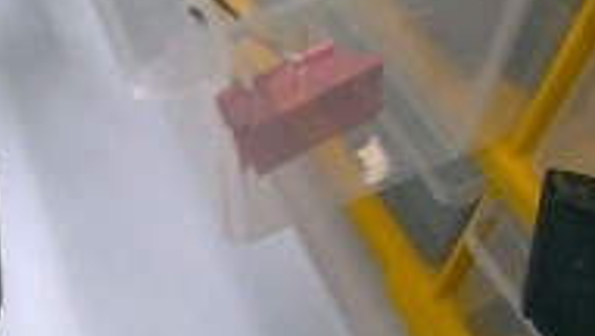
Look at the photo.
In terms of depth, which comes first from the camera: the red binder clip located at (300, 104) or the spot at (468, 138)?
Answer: Pretty sure it's the red binder clip located at (300, 104).
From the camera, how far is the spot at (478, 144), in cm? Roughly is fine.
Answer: That's 19cm.
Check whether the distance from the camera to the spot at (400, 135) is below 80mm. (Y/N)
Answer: N
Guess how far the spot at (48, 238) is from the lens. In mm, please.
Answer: About 304mm from the camera.
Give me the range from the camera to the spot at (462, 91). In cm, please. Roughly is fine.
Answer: It's about 16cm away.
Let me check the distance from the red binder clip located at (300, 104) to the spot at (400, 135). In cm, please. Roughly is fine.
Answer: Roughly 4cm.
